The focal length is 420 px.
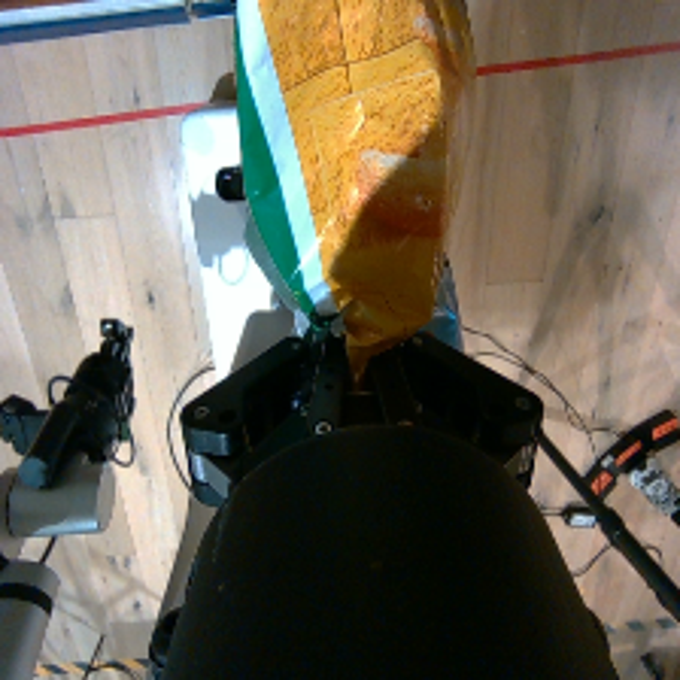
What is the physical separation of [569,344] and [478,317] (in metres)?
0.274

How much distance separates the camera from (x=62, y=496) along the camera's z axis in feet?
1.334

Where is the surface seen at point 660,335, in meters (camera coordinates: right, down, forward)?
(0.906, -0.003, 1.145)

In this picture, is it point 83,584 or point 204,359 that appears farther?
point 83,584

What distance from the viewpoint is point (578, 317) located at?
1124 millimetres

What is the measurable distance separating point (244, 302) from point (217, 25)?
45.1cm

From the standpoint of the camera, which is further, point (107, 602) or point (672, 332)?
point (107, 602)

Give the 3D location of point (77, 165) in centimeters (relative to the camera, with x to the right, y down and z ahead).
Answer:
(-61.3, -30.6, 97.6)

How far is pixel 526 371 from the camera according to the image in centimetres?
117.5

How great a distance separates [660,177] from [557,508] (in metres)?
0.788

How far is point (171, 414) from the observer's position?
1.205 m

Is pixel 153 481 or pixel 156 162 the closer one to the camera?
pixel 156 162

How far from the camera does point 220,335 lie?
93.6 centimetres

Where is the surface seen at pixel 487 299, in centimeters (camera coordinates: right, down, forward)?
(40.3, -7.6, 110.4)

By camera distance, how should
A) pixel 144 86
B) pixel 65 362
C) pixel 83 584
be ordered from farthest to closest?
pixel 83 584
pixel 65 362
pixel 144 86

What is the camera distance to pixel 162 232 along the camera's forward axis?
103.2 cm

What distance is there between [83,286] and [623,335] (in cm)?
146.4

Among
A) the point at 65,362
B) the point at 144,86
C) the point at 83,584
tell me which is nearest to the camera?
the point at 144,86

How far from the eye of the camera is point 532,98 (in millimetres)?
946

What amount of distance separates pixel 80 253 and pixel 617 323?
1432 mm

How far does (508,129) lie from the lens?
967 mm

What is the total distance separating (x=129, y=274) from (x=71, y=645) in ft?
3.820

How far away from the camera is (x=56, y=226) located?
1021 mm
